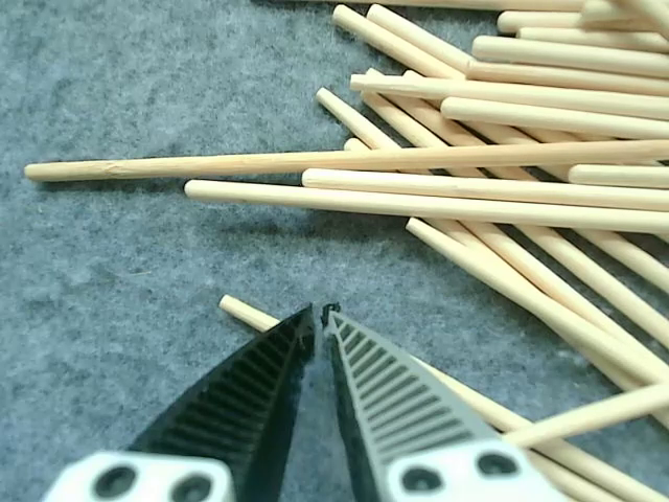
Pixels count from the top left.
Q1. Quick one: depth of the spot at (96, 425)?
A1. 13.9 cm

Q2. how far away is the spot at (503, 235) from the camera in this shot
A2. 12.9 cm

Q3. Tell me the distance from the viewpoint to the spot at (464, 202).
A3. 12.4 cm

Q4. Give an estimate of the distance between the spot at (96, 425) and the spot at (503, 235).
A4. 12.9 cm

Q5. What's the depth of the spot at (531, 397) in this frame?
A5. 12.9 cm

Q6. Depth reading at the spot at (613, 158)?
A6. 12.2 cm

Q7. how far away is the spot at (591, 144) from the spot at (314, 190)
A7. 7.3 cm

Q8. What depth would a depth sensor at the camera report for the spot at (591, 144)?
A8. 12.2 cm

